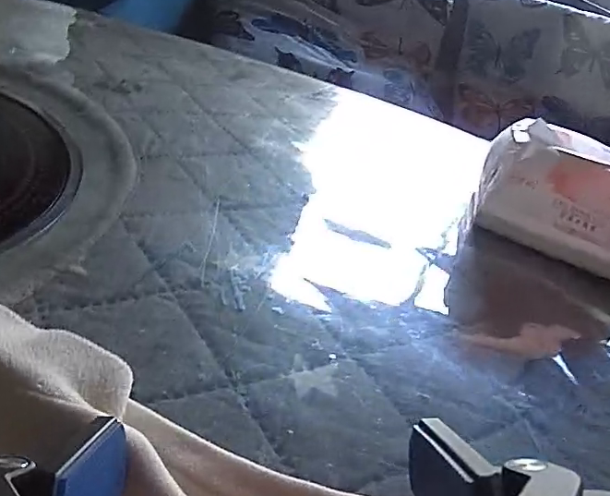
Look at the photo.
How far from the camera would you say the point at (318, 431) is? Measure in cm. 21.7cm
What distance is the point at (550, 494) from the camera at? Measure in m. 0.084m
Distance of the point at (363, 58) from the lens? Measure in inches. 64.7in
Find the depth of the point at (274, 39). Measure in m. 1.577m
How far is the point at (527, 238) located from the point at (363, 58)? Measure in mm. 1334mm
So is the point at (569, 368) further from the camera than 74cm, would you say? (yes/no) no
